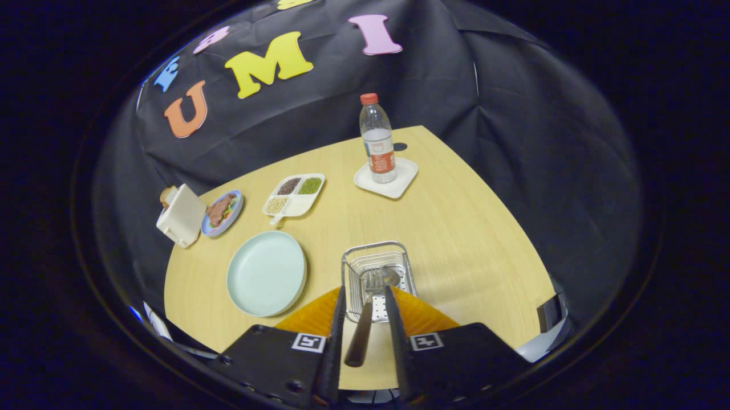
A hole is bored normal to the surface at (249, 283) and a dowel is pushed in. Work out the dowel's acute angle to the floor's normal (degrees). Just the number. 5
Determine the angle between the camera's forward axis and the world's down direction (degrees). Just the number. 44
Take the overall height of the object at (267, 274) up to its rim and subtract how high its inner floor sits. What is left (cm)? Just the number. 2.0
